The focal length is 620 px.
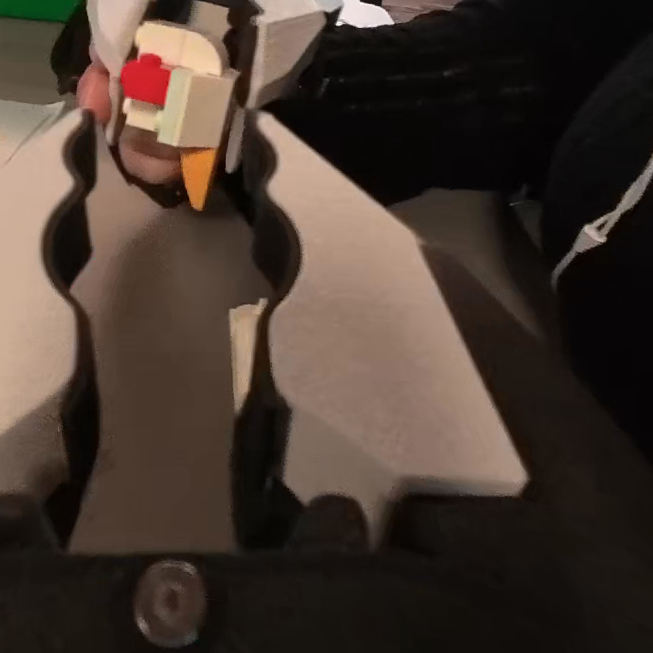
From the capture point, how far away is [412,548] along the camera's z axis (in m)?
0.073

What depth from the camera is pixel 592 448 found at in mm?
79

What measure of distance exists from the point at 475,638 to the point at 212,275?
21.4 centimetres

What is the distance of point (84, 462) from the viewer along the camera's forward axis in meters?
0.170

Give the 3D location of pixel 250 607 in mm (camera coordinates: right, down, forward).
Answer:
(-7, 22, 57)

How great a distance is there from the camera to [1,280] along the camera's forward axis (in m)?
0.079

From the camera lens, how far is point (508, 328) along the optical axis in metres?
0.090

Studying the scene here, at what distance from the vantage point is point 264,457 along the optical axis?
0.206 metres

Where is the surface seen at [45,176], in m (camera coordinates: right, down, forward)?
(-0.049, -0.025, 0.097)

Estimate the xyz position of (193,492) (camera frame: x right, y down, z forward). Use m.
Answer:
(-0.041, 0.046, 0.191)

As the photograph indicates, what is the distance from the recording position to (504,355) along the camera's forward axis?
0.087 metres

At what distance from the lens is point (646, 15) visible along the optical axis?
0.308 metres

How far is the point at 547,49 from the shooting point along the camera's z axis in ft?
1.099
